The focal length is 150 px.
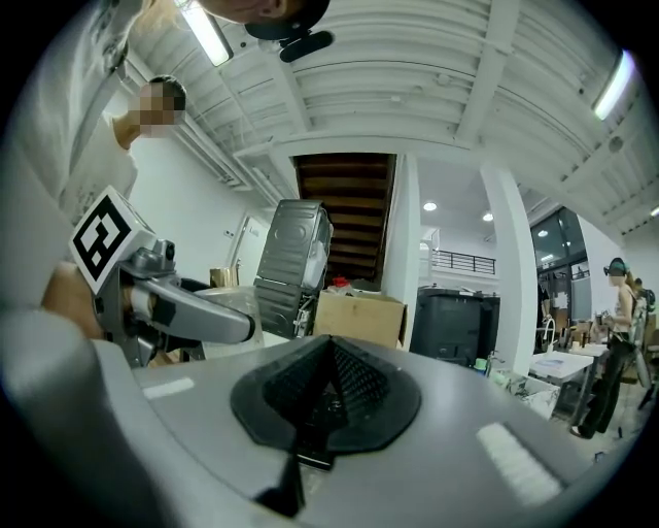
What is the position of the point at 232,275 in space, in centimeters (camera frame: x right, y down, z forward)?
(-10.0, 1.5, 13.9)

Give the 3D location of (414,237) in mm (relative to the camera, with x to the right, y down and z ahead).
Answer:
(637, -182, 1124)

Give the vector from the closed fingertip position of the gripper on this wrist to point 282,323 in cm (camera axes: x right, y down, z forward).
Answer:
(-41.1, 46.7, 110.7)

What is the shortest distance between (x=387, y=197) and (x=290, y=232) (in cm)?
130.6

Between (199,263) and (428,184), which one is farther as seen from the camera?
(428,184)

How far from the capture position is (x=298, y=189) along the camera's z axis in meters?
2.10

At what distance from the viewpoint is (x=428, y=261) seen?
6.844 ft

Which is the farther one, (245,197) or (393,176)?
(245,197)

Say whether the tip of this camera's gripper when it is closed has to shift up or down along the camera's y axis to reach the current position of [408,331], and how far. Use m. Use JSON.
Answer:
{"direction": "down", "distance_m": 0.435}

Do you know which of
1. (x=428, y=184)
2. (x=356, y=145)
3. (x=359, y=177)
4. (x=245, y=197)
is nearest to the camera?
(x=356, y=145)

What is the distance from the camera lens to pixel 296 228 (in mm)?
1403

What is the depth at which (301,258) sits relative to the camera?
1.32m

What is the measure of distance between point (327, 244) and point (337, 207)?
0.74 m

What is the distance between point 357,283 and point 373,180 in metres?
1.30

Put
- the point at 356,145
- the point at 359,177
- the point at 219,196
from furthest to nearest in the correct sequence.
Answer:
1. the point at 219,196
2. the point at 359,177
3. the point at 356,145

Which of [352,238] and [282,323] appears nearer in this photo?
[282,323]

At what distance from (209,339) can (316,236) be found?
4.440ft

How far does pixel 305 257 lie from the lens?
1316 mm

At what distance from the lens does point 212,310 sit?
95 mm

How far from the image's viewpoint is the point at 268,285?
1.32 metres

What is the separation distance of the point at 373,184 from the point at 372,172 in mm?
142

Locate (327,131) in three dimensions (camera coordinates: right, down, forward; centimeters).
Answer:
(-4.8, -129.9, 129.4)

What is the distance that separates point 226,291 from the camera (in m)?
0.12

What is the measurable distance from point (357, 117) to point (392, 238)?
5.092ft

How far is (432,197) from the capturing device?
4.18 metres

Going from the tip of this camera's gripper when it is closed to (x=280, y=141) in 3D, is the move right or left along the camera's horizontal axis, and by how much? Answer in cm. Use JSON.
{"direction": "left", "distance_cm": 58.1}

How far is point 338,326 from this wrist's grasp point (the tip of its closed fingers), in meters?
0.84
